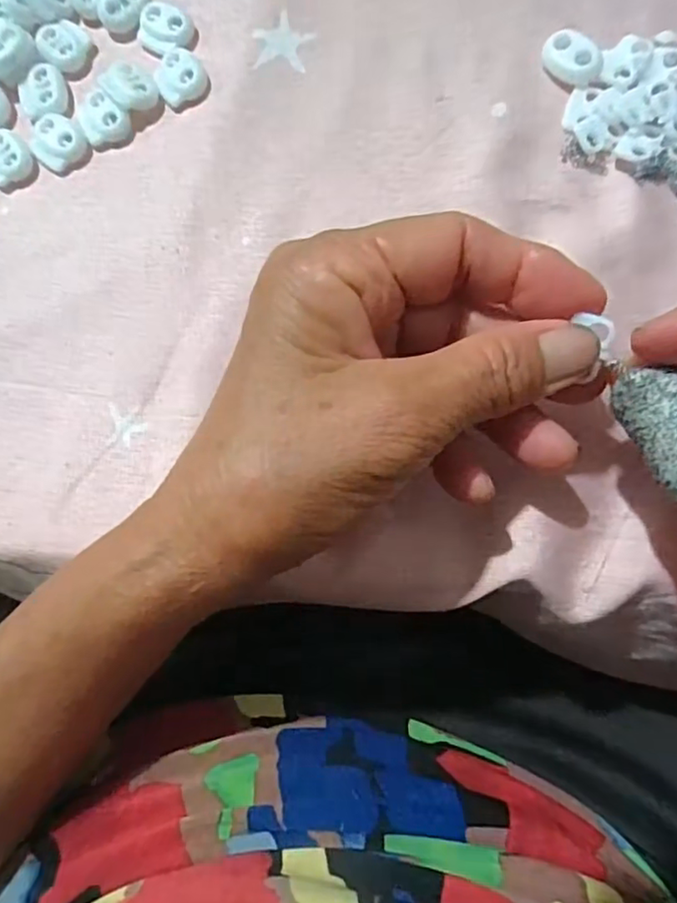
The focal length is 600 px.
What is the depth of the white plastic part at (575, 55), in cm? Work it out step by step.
Opposite edges: (541, 58), (602, 58)
Real size ≈ 2.2 cm
Size in pixels = 602 - 541 = 61 px
Depth = focal length × real size / size in pixels = 600 × 2.2 / 61 = 21.6 cm
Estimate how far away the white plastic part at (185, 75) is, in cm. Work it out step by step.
Opposite edges: (166, 53), (195, 104)
Real size ≈ 2.2 cm
Size in pixels = √((195 - 166)² + (104 - 53)²) = 59 px
Depth = focal length × real size / size in pixels = 600 × 2.2 / 59 = 22.4 cm
